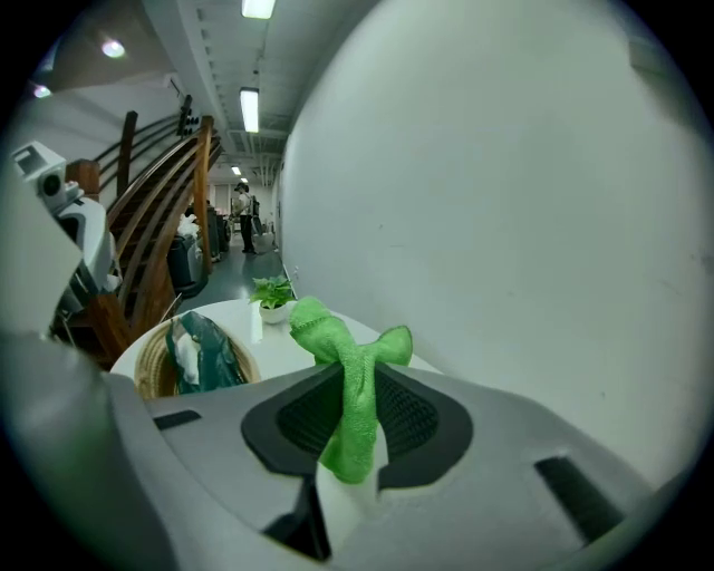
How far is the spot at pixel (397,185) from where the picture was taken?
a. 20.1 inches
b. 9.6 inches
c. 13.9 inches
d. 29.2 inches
c.
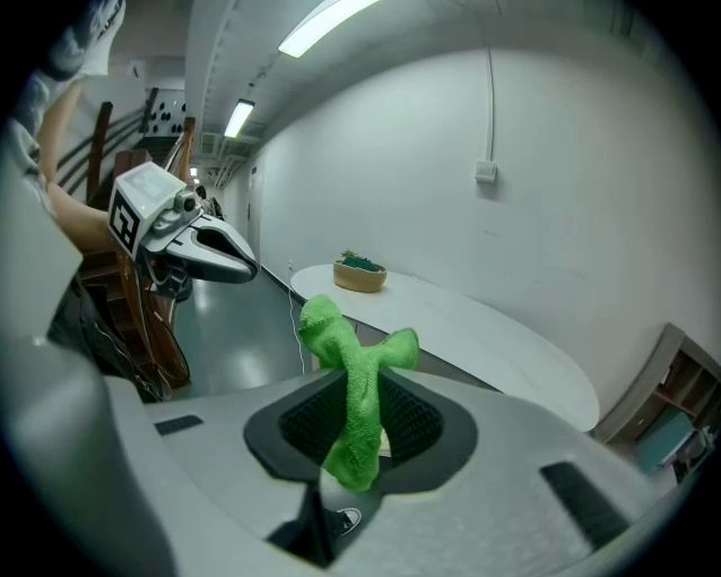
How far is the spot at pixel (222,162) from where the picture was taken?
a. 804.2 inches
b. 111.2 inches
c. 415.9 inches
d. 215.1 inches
b.
